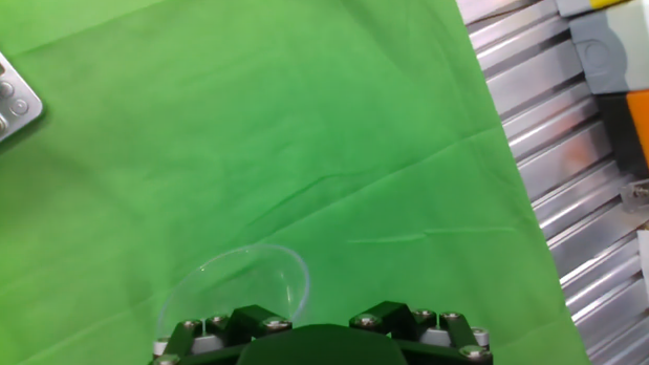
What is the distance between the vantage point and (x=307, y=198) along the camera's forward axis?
1.165 ft

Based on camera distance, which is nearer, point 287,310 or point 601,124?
point 287,310

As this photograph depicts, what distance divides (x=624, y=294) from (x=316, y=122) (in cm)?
33.8

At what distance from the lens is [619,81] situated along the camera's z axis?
0.381 metres

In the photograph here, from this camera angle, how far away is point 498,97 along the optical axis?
39.1 centimetres

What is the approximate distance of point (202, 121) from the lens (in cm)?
33.0

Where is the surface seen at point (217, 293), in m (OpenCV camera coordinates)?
(-0.077, 0.080, 0.345)

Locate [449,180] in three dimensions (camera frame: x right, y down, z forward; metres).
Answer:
(0.101, -0.001, 0.383)

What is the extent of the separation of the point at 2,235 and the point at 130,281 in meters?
0.083

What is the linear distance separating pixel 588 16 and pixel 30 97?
0.410m

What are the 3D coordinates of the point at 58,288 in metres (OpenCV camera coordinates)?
(-0.176, 0.070, 0.317)

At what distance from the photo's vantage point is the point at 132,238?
0.326 metres

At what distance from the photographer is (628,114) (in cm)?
39.2

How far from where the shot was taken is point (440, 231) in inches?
15.17

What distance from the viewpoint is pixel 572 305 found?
43.1 cm

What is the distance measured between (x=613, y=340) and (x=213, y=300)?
374 mm

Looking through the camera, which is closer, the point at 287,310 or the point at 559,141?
the point at 287,310

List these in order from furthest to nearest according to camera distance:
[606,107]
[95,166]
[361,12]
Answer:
[606,107] > [361,12] > [95,166]

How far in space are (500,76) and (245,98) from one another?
0.210 metres

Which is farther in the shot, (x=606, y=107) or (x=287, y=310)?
(x=606, y=107)

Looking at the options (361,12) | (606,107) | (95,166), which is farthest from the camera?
(606,107)

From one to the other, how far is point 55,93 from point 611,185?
1.493 ft

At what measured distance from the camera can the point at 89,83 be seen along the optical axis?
1.015ft
